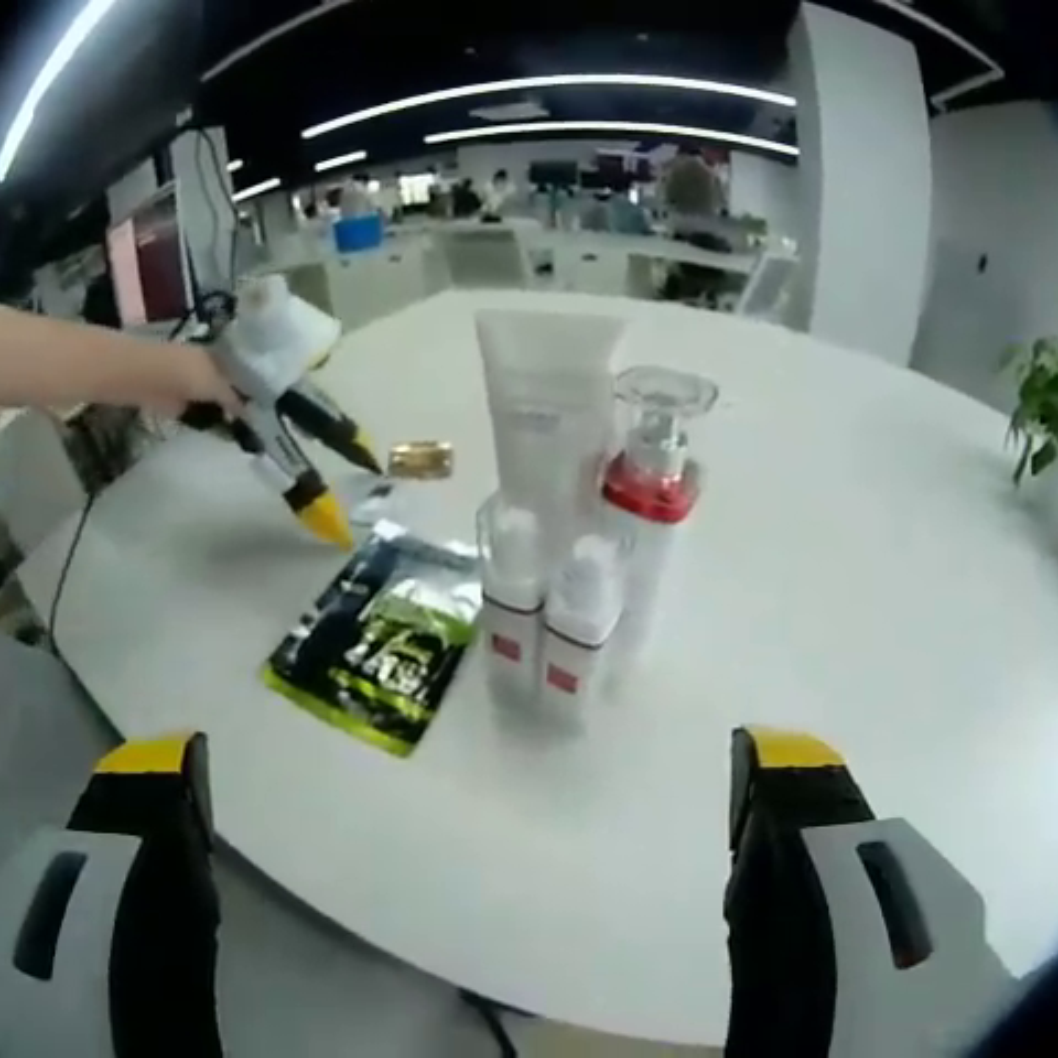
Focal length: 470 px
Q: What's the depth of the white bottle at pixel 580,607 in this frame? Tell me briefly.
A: It's roughly 7 inches from the lens.
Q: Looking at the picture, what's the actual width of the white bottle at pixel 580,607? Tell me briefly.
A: About 1 inch, judging by the image.
